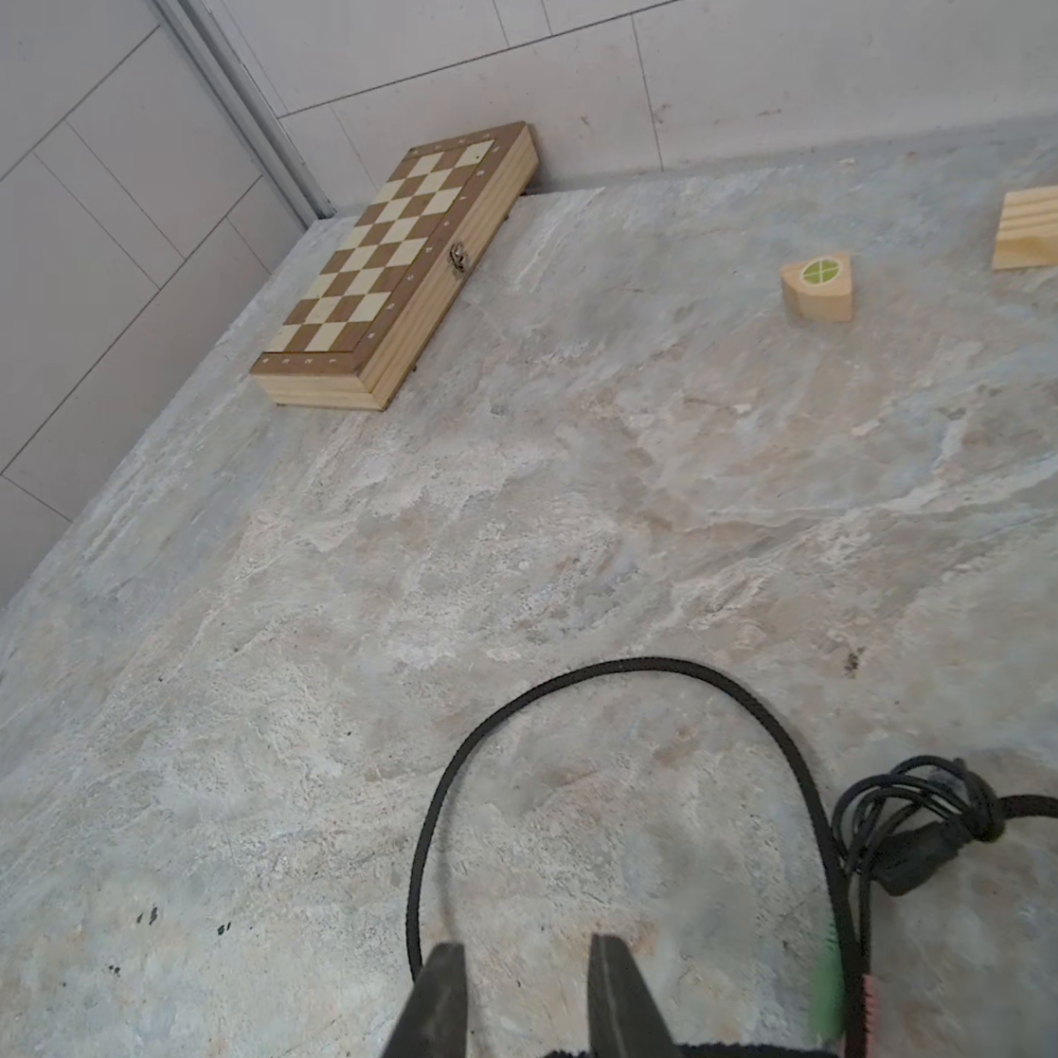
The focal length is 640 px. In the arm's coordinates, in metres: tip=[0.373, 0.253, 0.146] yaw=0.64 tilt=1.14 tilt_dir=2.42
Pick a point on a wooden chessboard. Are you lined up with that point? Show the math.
Wooden chessboard: pixel (365, 317)
Where the gripper would land, going straight down: (696, 1040)
Offset right in the picture ≈ -0.149 m
Offset up in the picture ≈ 0.385 m
Picture right, in the arm's axes = (cos(yaw), sin(yaw)) = (cos(0.64), sin(0.64)) = (0.802, 0.597)
Picture up, in the arm's axes = (-sin(yaw), cos(yaw)) = (-0.597, 0.802)
Move = offset right * picture right + offset up * picture up = -0.149 * (0.802, 0.597) + 0.385 * (-0.597, 0.802) = (-0.349, 0.220) m
Goal = tip + move = (0.373, 0.253) + (-0.349, 0.220) = (0.024, 0.473) m
Length of the move = sqrt((-0.349)^2 + 0.220^2) = 0.413 m
Lined up (within 0.02 m)? 0.413 >= 0.02, so no
